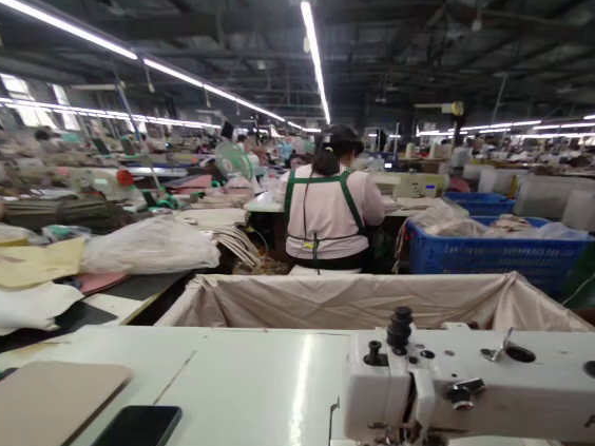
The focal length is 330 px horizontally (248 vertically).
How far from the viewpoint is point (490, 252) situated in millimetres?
1266

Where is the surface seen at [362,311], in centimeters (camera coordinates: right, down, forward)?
(19.6, 35.0, 95.1)

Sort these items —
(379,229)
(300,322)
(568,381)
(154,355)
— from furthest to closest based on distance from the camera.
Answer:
1. (379,229)
2. (300,322)
3. (154,355)
4. (568,381)

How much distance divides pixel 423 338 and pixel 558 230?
4.816ft

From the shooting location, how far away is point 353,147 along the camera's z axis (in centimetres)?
145.5

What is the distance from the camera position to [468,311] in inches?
36.32

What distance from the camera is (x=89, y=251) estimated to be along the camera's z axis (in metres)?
0.94

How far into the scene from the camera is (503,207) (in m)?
2.24

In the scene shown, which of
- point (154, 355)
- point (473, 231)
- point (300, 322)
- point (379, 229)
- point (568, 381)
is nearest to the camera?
point (568, 381)

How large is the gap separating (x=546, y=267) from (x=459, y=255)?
0.40 m

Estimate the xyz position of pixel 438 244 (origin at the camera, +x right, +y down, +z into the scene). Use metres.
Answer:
(0.566, 0.106, 1.298)

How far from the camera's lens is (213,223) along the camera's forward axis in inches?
60.08

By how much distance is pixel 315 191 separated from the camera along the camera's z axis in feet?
4.59

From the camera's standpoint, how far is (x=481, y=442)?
0.994ft

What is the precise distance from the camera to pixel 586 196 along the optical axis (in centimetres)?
363.2

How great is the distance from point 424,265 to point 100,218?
1.21m

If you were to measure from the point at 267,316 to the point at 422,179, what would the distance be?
4.180 feet

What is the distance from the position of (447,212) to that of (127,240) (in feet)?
3.58

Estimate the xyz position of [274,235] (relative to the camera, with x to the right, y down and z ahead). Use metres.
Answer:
(-0.139, 0.114, 2.267)

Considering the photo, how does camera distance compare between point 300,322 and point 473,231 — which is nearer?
point 300,322

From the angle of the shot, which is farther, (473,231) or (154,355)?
(473,231)

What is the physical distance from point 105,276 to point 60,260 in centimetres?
15.0
